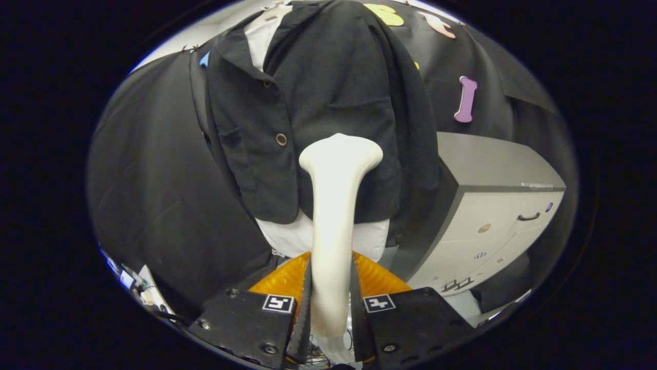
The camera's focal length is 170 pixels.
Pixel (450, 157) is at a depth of 273 millimeters.
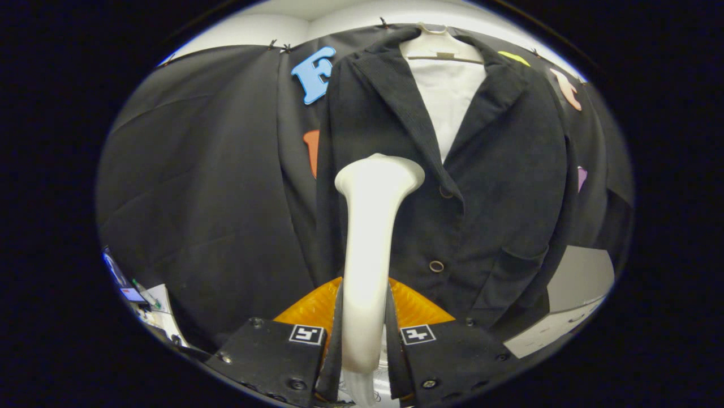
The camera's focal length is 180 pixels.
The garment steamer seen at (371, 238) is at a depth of 126 millimeters.
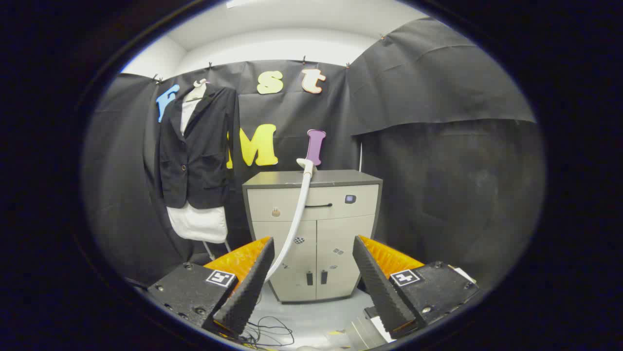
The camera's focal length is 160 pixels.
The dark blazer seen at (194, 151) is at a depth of 503 millimeters.
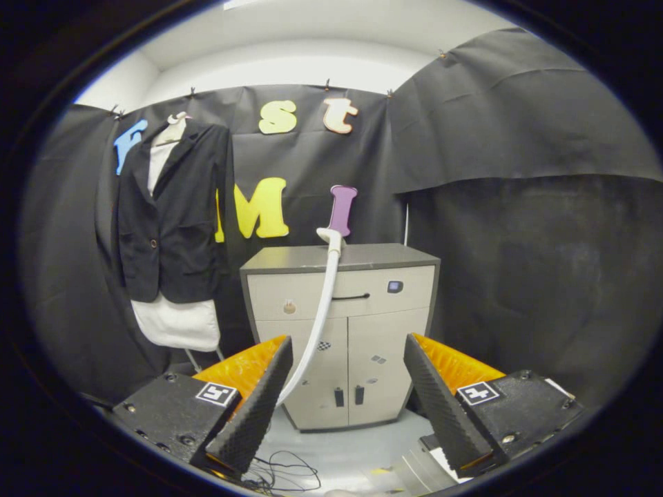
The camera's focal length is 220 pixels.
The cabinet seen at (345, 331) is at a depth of 558 millimeters.
